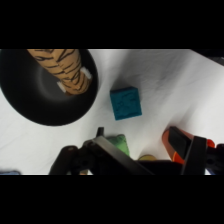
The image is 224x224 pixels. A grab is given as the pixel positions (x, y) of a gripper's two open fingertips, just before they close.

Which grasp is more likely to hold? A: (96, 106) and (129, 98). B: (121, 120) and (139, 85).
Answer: B

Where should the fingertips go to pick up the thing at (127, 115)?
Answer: [[107, 106], [141, 98]]

